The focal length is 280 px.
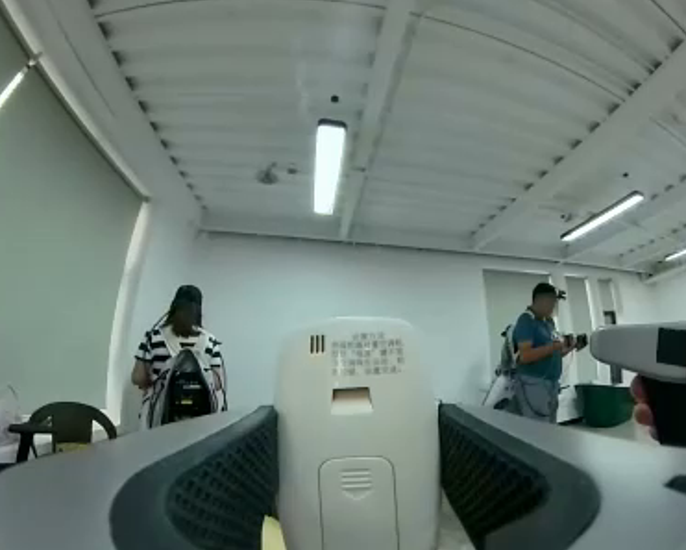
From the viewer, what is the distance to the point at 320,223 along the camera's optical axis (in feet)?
13.381

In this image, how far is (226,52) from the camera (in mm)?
1656

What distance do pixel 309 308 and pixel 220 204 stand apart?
1.913 meters

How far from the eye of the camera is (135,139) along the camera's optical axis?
215.7cm

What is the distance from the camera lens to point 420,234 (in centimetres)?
421.6

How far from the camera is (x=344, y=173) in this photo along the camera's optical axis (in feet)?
9.762

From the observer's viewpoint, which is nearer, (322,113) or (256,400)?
(322,113)

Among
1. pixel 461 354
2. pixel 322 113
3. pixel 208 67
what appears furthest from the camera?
pixel 461 354

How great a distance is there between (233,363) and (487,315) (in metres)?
3.857

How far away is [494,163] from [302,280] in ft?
9.385

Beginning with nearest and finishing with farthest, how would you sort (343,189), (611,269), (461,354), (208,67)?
(208,67), (343,189), (461,354), (611,269)

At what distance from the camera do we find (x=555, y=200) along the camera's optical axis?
3.113 m

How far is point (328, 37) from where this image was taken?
156.4 cm

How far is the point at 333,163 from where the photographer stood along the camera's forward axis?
218.3 centimetres

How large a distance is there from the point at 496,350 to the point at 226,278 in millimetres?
4239

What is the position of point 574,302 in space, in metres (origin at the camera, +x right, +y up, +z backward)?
(4.615, -0.568, -4.574)

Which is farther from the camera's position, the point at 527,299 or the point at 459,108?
the point at 527,299

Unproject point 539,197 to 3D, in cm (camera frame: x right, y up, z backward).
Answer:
(231.6, 93.0, -281.7)

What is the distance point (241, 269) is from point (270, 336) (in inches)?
41.04

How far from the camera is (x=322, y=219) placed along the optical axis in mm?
4047

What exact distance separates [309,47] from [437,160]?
166.2 cm

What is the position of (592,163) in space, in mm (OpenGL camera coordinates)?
(2779, 1256, -2340)

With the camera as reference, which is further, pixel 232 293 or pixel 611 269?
pixel 611 269
